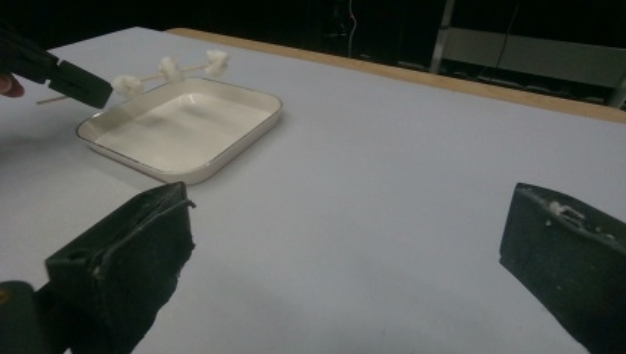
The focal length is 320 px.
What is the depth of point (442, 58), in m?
1.627
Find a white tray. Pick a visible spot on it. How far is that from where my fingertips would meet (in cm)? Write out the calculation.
Where the fingertips would meet: pixel (337, 195), depth ≈ 11.2 cm
White tray: pixel (174, 133), depth ≈ 31.2 cm
Ahead = object depth - fingertip depth = 31.2 - 11.2 = 20.0 cm
Right of the fingertips ≈ -14.3 cm
Down from the fingertips ≈ -4.9 cm
Distance = √(ahead² + right² + down²) = √(20.0² + (-14.3)² + (-4.9)²) = 25.1 cm
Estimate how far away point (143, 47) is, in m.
0.526
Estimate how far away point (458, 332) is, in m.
0.163
